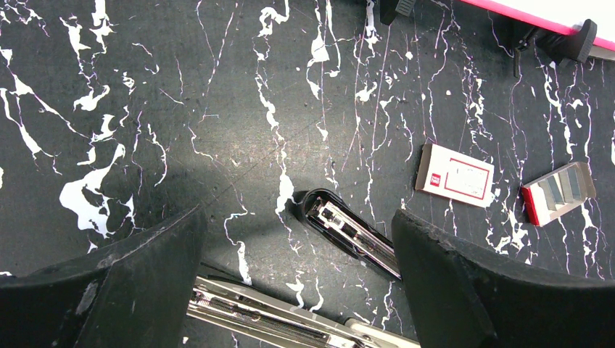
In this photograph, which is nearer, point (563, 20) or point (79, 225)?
point (79, 225)

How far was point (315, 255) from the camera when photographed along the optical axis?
23.5 cm

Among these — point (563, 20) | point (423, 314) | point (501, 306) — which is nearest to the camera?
point (501, 306)

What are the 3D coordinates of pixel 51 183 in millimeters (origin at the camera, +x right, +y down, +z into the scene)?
(-150, 4, 185)

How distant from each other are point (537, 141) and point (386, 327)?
0.761 ft

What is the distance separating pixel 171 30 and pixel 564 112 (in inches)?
14.61

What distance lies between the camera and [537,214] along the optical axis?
289 millimetres

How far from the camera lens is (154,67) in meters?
0.203

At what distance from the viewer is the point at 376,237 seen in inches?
8.55

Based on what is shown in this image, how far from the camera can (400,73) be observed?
0.257 meters

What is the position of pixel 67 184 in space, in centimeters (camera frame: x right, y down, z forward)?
(-14.2, 0.5, 18.8)

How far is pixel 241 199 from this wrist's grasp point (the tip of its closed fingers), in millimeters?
80

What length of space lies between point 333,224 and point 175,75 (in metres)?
0.144

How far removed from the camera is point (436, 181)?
25.4cm

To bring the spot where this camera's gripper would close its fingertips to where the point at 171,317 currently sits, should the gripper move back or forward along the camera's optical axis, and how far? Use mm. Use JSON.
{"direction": "back", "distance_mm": 39}

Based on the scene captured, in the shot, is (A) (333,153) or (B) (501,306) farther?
(A) (333,153)

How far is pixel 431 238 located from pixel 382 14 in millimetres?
190

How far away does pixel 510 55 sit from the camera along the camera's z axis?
0.294 meters

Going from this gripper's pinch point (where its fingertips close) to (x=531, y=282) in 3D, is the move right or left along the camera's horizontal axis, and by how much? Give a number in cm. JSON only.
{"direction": "right", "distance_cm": 4.9}

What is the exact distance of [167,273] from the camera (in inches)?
4.22

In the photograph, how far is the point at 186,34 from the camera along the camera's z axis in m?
0.208

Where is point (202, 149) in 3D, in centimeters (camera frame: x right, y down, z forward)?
(-6.7, -1.8, 21.1)

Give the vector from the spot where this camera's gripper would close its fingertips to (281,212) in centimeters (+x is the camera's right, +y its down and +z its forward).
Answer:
(-1.3, 0.8, 7.8)

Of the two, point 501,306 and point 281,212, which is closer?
point 501,306

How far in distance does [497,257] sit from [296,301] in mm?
168

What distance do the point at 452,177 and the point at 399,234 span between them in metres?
0.150

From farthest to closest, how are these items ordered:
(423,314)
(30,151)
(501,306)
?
(30,151), (423,314), (501,306)
